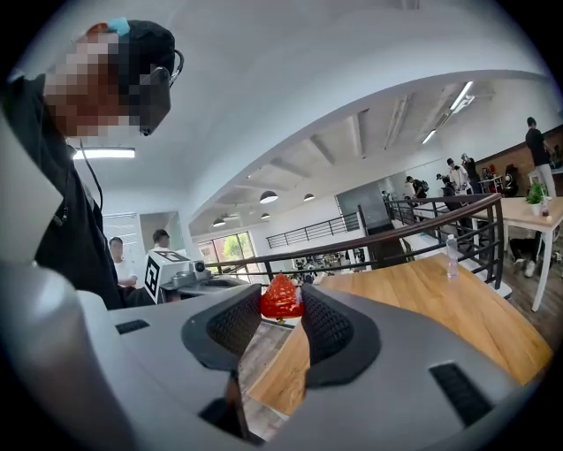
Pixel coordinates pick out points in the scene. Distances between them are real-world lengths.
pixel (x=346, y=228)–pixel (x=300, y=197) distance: 226 cm
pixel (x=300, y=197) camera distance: 560 cm
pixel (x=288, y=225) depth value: 619 cm
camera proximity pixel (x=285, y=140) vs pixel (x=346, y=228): pixel (x=285, y=140)
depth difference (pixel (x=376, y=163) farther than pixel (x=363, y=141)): 56 cm
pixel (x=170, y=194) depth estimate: 228 cm
